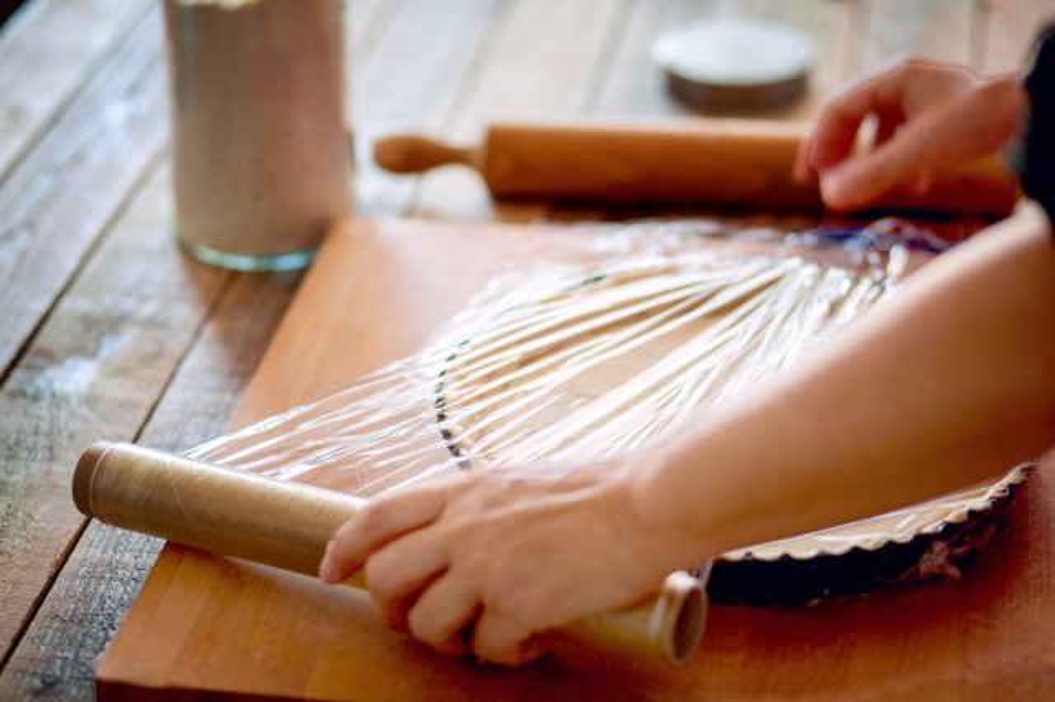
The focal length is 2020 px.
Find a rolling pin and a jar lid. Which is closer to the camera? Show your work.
Rolling pin: pixel (671, 168), depth ≈ 112.6 cm
Jar lid: pixel (734, 63), depth ≈ 128.5 cm
Compare the depths: 112.6 < 128.5
Closer to the camera: rolling pin
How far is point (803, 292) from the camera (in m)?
0.954
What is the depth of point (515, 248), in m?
1.060
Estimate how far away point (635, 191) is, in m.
1.136
